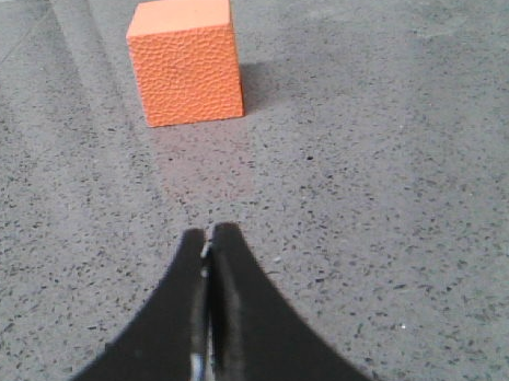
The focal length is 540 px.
Give me the side offset to the orange cube, measured from the fingertips. [centimeters] Round it.
Left: 2 cm.
Depth estimate for the orange cube, please. [centimeters] Round it.
~30 cm.
